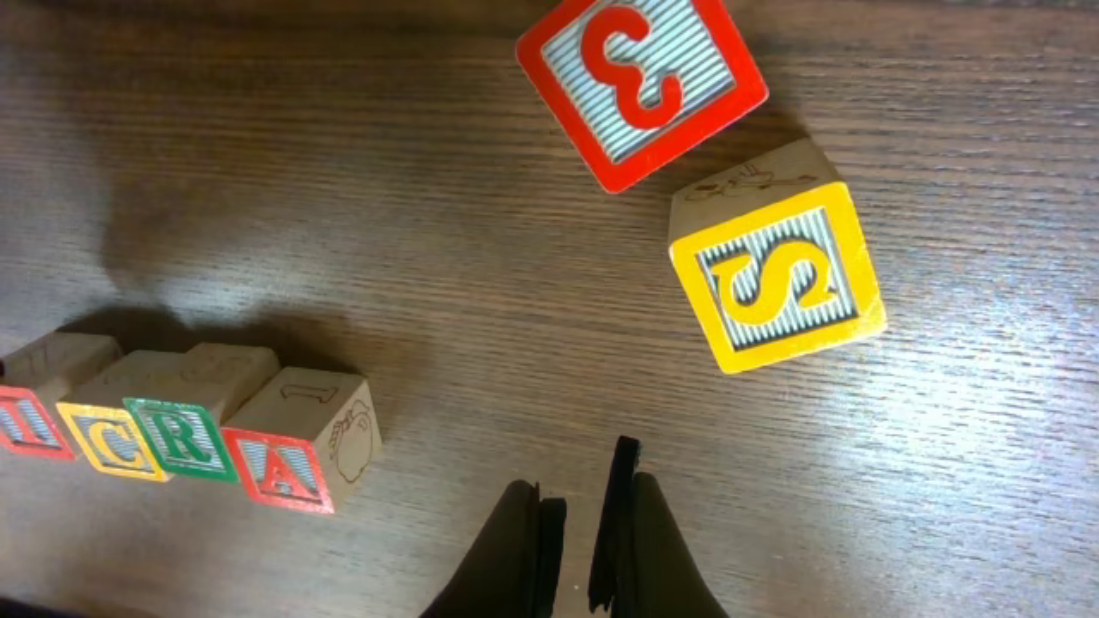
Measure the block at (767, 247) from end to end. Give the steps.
Actual size ≈ 4.0 cm
Edge pixels: (740, 166), (803, 354)
Size in the image = √((803 - 740)² + (354 - 166)²) = 198 px
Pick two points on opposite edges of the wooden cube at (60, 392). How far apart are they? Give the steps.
Actual size ≈ 4.3 cm
Edge pixels: (60, 333), (60, 457)
Size in the image = 457 - 333 = 124 px
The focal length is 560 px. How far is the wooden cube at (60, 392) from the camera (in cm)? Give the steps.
Depth = focal length · actual size / size in the image = 560 · 4.3 / 124 = 19.4 cm
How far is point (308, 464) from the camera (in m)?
0.156
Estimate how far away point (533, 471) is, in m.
0.179
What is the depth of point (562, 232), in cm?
13.7
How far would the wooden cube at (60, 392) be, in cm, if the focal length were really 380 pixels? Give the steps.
Depth = focal length · actual size / size in the image = 380 · 4.3 / 124 = 13.2 cm
